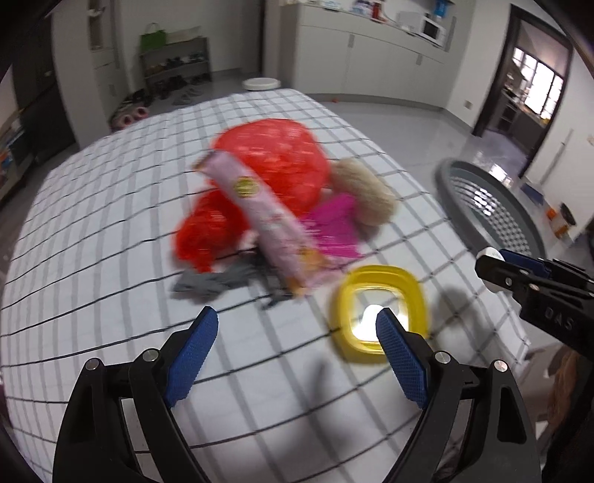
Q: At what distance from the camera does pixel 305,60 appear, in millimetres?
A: 1164 millimetres
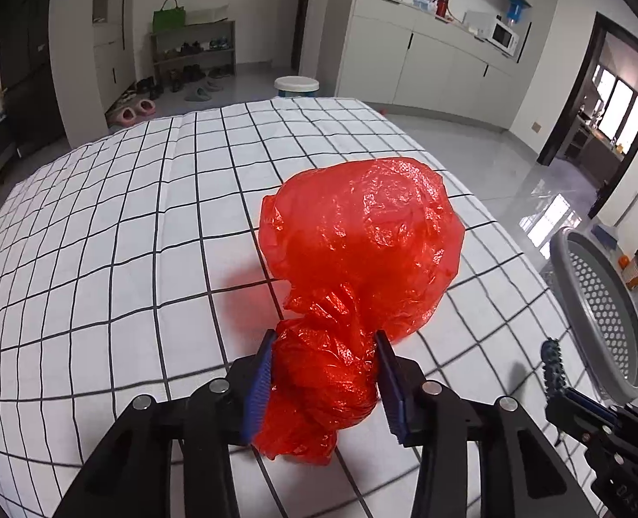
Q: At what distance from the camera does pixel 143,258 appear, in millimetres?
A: 164 millimetres
